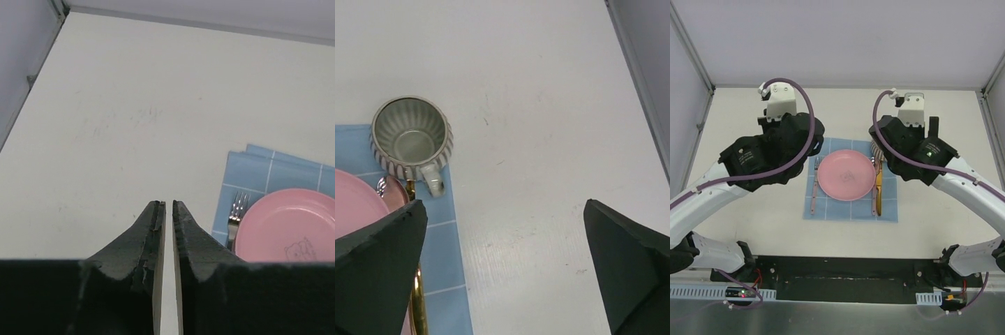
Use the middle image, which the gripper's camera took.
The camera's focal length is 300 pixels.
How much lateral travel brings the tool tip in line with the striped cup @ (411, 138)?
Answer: 134mm to the left.
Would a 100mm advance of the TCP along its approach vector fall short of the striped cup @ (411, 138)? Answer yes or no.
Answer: Yes.
